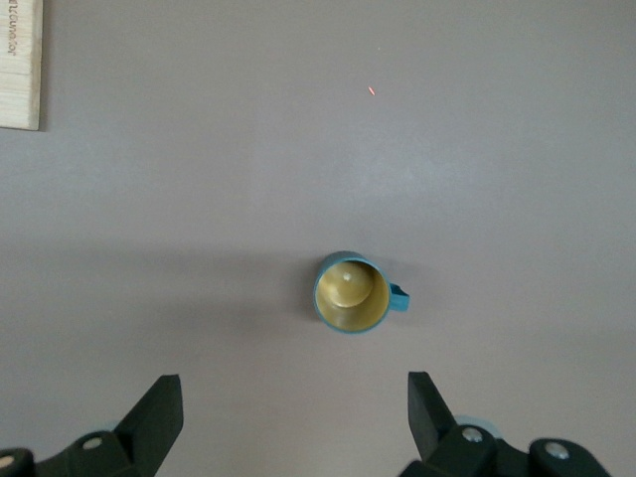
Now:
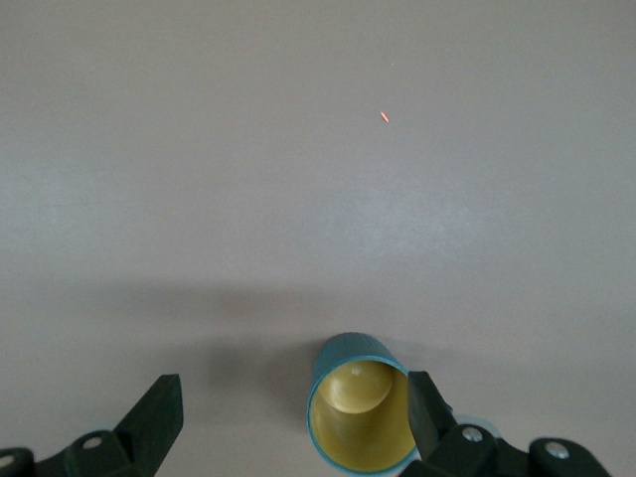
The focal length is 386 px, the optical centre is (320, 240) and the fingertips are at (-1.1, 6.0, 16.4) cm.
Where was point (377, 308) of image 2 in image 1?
[362, 234]
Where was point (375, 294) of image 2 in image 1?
[361, 224]
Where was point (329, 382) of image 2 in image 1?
[327, 286]
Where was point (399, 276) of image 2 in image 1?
[379, 211]
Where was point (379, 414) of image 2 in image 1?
[363, 306]
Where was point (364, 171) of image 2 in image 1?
[355, 132]
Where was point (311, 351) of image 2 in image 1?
[315, 264]
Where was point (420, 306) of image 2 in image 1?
[394, 232]
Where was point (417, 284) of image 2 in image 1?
[392, 217]
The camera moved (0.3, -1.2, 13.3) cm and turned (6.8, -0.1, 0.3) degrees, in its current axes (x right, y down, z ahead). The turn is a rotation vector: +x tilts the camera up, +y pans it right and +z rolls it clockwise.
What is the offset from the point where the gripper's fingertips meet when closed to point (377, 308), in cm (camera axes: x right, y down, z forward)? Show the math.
In image 1: (362, 234)
Lens distortion: small
Without the rotation = (362, 234) rotated by (-6.8, 0.1, -0.3) degrees = (363, 280)
Parallax in y = 280 - 308 = -28 px
Pixels from centre = 280 - 240 = 40 px
Depth = (focal length · move down - pixels from centre · move ahead) / parallax = (386 · (-1.2) - 40 · 13.3) / (-28) = (-463.2 - 532) / (-28) = -995.2 / (-28) = 35.5 cm
Right of the camera = (x - centre x) · depth / focal length = (377 - 320) · 35.5 / 386 = 5.2 cm
Down from the camera = (y - centre y) · depth / focal length = (308 - 240) · 35.5 / 386 = 6.3 cm
From the fingertips = (right, down, depth) - fingertips = (5.2, 6.3, 35.5) - (-1.1, 6.0, 16.4) = (6.3, 0.3, 19.1) cm
Between the fingers? no
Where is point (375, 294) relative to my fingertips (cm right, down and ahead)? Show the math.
In image 1: (361, 224)
Lens distortion: small
Without the rotation = (361, 224) rotated by (-6.8, 0.1, -0.3) degrees = (362, 270)
Parallax in y = 270 - 294 = -24 px
Pixels from centre = 270 - 240 = 30 px
Depth = (focal length · move down - pixels from centre · move ahead) / parallax = (386 · (-1.2) - 30 · 13.3) / (-24) = (-463.2 - 399) / (-24) = -862.2 / (-24) = 35.9 cm
Right of the camera = (x - centre x) · depth / focal length = (375 - 320) · 35.9 / 386 = 5.1 cm
Down from the camera = (y - centre y) · depth / focal length = (294 - 240) · 35.9 / 386 = 5.0 cm
From the fingertips = (right, down, depth) - fingertips = (5.1, 5.0, 35.9) - (-1.1, 6.0, 16.4) = (6.2, -1.0, 19.5) cm
Between the fingers? no
